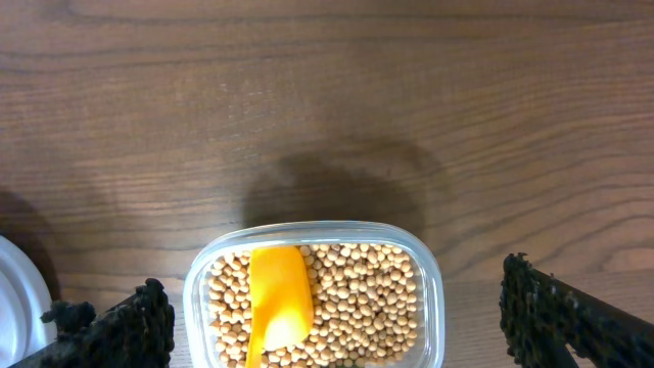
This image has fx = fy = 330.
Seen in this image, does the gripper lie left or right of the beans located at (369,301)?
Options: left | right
left
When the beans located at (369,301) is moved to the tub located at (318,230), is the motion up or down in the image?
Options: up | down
up
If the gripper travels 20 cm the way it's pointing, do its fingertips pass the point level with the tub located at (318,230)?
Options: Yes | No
Yes
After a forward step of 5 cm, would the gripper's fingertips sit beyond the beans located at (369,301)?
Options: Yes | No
No
